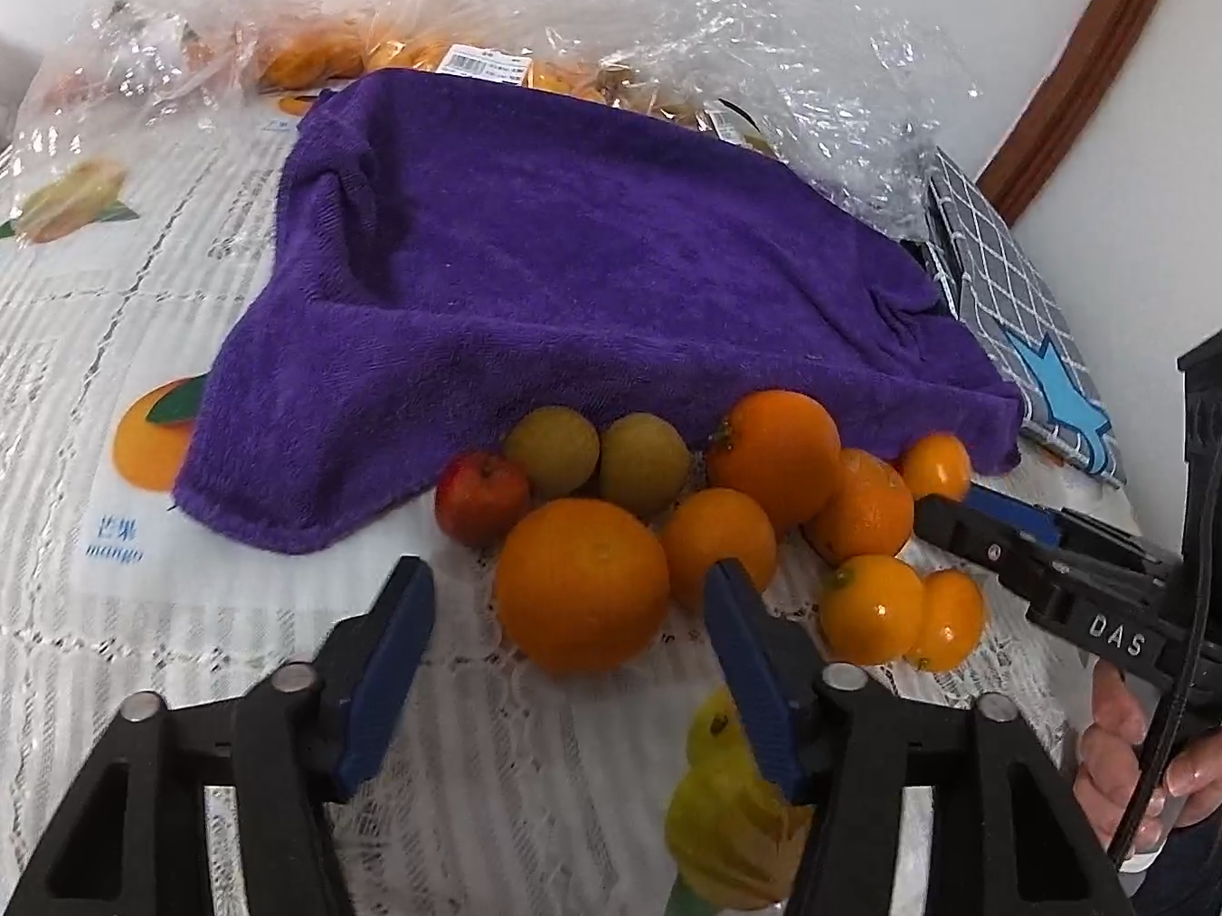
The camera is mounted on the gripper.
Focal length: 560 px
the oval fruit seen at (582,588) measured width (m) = 0.037
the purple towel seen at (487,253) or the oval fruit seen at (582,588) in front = oval fruit
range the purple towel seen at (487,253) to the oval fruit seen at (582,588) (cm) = 14.2
